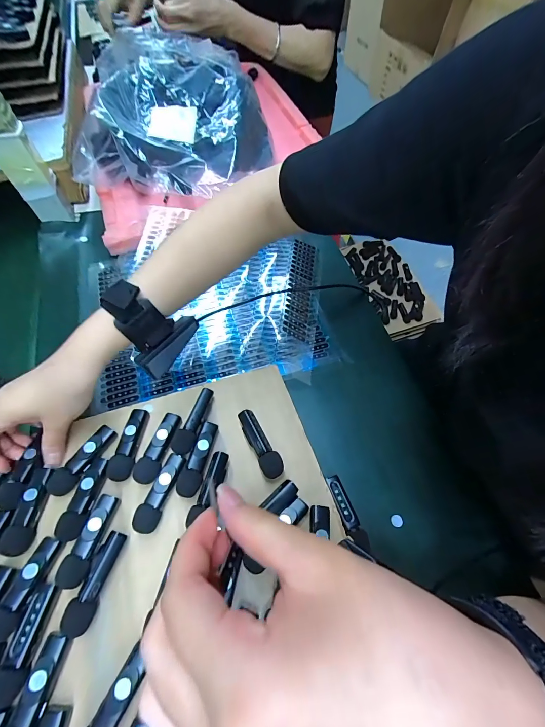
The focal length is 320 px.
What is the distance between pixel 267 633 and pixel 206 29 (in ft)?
2.999

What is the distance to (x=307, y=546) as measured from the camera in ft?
0.358

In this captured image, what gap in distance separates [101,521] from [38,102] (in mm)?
622

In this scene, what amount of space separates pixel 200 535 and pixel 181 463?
0.158 metres

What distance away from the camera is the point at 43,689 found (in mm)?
199

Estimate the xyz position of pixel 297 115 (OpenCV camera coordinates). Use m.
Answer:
(0.046, -0.458, 0.585)

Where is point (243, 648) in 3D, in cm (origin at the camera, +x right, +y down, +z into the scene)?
(-0.7, 7.2, 8.0)

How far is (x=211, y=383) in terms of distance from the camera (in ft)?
1.093

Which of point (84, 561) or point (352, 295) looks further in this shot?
point (352, 295)

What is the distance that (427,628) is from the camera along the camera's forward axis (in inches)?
3.57

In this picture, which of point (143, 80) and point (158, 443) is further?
point (143, 80)

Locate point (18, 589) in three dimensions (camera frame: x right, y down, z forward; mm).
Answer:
(-180, 160, 224)

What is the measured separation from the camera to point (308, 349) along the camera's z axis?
0.370 m

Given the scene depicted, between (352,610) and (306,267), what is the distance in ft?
1.275

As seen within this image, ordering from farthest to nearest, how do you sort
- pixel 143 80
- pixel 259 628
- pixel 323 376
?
pixel 143 80 → pixel 323 376 → pixel 259 628

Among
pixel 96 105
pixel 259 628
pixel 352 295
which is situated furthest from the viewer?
pixel 96 105

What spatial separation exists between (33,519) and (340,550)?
0.265 meters

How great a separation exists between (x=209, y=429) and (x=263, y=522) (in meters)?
0.175

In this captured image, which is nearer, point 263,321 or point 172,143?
point 263,321

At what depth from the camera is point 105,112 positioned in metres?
0.439

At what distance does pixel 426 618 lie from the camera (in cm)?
9.4

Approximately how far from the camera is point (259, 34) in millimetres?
670

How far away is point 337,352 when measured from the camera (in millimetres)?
368
